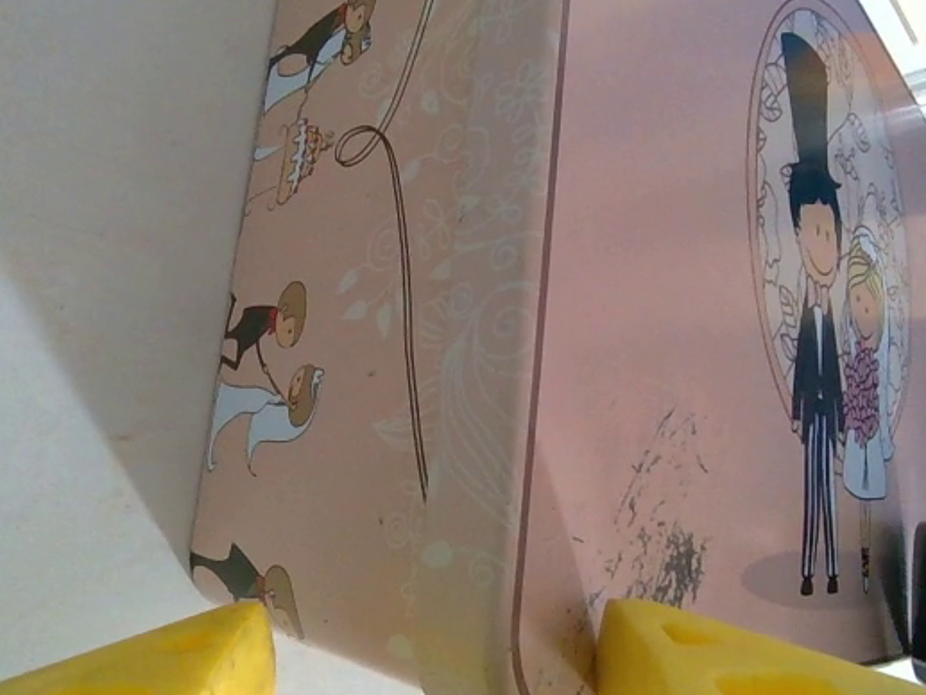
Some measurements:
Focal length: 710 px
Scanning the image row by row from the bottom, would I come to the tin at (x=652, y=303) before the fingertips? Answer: No.
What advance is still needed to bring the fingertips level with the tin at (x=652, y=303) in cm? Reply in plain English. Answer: Around 4 centimetres to go.
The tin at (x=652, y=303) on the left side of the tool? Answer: No
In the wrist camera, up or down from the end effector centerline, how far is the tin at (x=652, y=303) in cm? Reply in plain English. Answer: Estimate: 3 centimetres up.
